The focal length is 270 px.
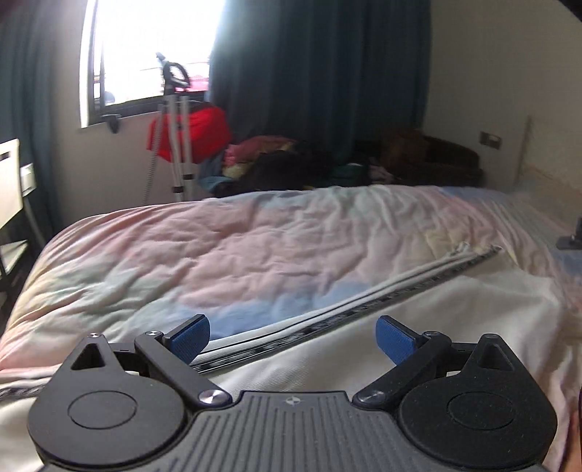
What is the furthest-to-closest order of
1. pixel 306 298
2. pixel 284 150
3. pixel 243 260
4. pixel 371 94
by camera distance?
pixel 371 94
pixel 284 150
pixel 243 260
pixel 306 298

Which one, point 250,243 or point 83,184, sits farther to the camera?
point 83,184

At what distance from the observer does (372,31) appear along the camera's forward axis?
4.393 ft

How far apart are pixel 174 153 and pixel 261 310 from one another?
90.0cm

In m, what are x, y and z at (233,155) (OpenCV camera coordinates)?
(-0.314, -0.486, 1.312)

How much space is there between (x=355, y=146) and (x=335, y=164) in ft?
1.763

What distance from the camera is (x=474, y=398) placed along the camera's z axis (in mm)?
50

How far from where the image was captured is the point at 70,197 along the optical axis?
1277 mm

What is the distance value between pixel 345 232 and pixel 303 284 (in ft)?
0.631

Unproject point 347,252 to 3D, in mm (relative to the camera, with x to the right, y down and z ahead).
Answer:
(95, 4, 477)

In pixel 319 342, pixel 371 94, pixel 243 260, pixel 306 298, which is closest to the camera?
pixel 319 342

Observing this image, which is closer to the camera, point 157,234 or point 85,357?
point 85,357

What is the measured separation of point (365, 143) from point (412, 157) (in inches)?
13.65

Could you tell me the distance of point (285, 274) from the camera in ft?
1.328

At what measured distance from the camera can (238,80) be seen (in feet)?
4.181

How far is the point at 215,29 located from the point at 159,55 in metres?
0.560

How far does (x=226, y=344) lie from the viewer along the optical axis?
265 millimetres

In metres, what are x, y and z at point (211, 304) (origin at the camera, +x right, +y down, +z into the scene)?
(-0.110, 0.071, 0.341)

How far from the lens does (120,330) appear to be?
0.889 feet

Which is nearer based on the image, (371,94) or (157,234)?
(157,234)

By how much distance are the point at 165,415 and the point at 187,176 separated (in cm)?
131.6

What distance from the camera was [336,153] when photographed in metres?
1.368

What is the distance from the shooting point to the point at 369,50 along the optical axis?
141.6cm
